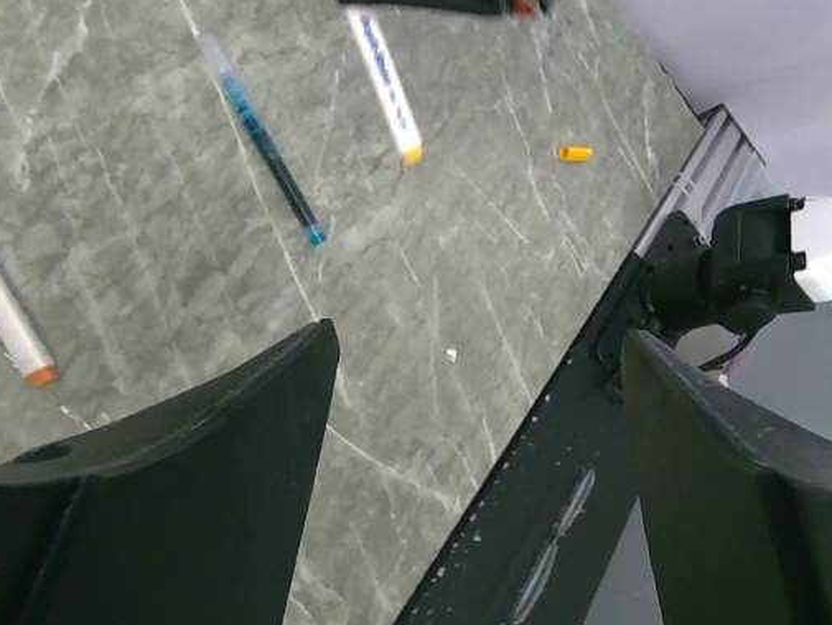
[request] If I flick the white pen at pixel (22, 343) sideways toward whichever left-or-right border of the image is farthest, does it go left or right?
[reply] right
[request] Moving the center of a region of interest from the blue pen at pixel (213, 50) over to the white pen at pixel (22, 343), is the horizontal move to the right or left?
[reply] left
[request] In a left-to-right scan of the image, is the blue pen at pixel (213, 50) met after or before the midpoint?
[reply] before
